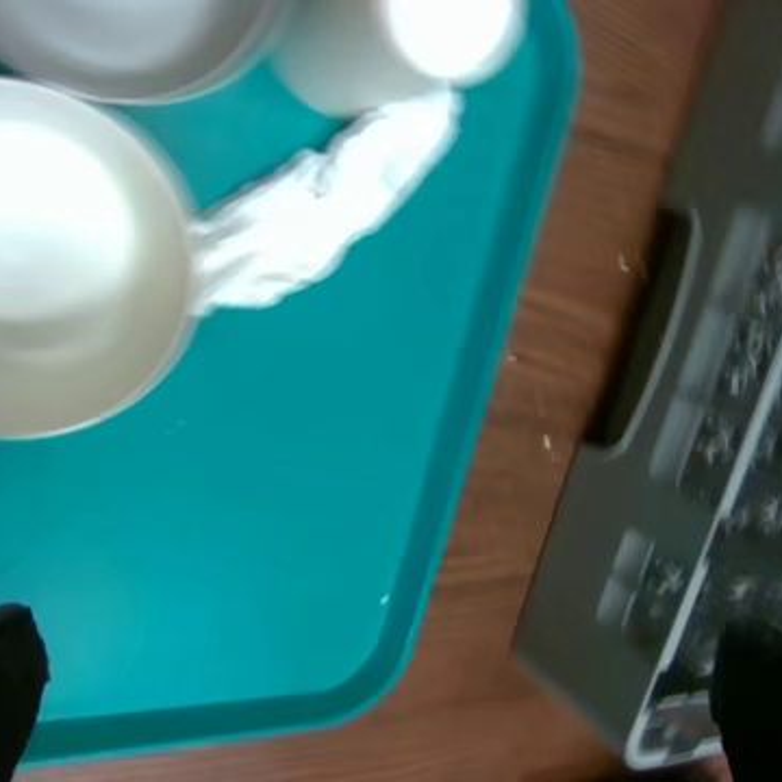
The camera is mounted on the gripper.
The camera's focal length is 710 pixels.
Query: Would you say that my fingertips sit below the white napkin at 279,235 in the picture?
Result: Yes.
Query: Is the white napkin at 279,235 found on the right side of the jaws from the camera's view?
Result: No.
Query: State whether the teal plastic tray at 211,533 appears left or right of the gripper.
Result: left
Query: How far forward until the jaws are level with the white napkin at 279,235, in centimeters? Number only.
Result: 23.1
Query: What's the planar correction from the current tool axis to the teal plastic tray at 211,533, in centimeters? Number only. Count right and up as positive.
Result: -8.3, -14.5
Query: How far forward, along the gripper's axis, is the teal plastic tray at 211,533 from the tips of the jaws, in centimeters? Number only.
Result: 21.2
